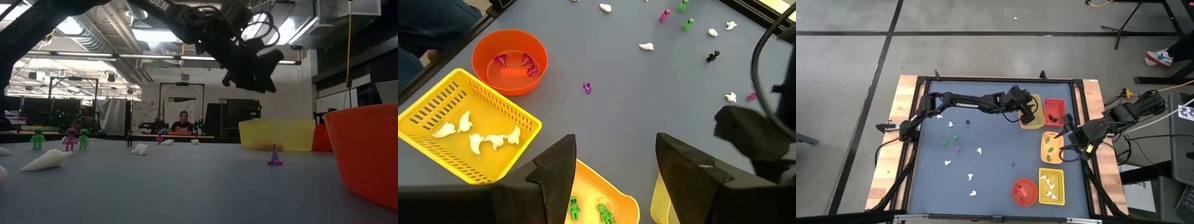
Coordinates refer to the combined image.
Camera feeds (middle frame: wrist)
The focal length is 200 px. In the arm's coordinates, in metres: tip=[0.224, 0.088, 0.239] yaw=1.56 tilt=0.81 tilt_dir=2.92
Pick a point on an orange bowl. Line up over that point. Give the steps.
Orange bowl: pixel (538, 53)
Where the gripper would land: (569, 184)
Offset right in the picture ≈ -0.074 m
Offset up in the picture ≈ 0.219 m
Picture right, in the arm's axes = (cos(yaw), sin(yaw)) = (cos(1.56), sin(1.56)) = (0.011, 1.000)
Picture up, in the arm's axes = (-sin(yaw), cos(yaw)) = (-1.000, 0.011)
Move = offset right × picture right + offset up × picture up = -0.074 × (0.011, 1.000) + 0.219 × (-1.000, 0.011) = (-0.220, -0.072) m
Target = tip + move = (0.224, 0.088) + (-0.220, -0.072) = (0.004, 0.016) m
Distance to move = √((-0.220)² + (-0.072)²) = 0.231 m
Already lined up (within 0.02 m)? 0.231 ≥ 0.02, so no
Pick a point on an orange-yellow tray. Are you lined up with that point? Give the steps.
Orange-yellow tray: pixel (609, 193)
Where the gripper would land: (569, 184)
Offset right in the picture ≈ 0.063 m
Offset up in the picture ≈ -0.013 m
Picture right, in the arm's axes = (cos(yaw), sin(yaw)) = (cos(1.56), sin(1.56)) = (0.011, 1.000)
Picture up, in the arm's axes = (-sin(yaw), cos(yaw)) = (-1.000, 0.011)
Move = offset right × picture right + offset up × picture up = 0.063 × (0.011, 1.000) + (-0.013) × (-1.000, 0.011) = (0.014, 0.063) m
Target = tip + move = (0.224, 0.088) + (0.014, 0.063) = (0.238, 0.151) m
Distance to move = √(0.014² + 0.063²) = 0.065 m
Lined up (within 0.02 m)? 0.065 ≥ 0.02, so no
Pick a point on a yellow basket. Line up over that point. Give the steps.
Yellow basket: pixel (423, 118)
Where the gripper would land: (569, 184)
Offset right in the picture ≈ -0.213 m
Offset up in the picture ≈ 0.077 m
Picture right, in the arm's axes = (cos(yaw), sin(yaw)) = (cos(1.56), sin(1.56)) = (0.011, 1.000)
Picture up, in the arm's axes = (-sin(yaw), cos(yaw)) = (-1.000, 0.011)
Move = offset right × picture right + offset up × picture up = -0.213 × (0.011, 1.000) + 0.077 × (-1.000, 0.011) = (-0.079, -0.212) m
Target = tip + move = (0.224, 0.088) + (-0.079, -0.212) = (0.145, -0.124) m
Distance to move = √((-0.079)² + (-0.212)²) = 0.226 m
Already lined up (within 0.02 m)? 0.226 ≥ 0.02, so no
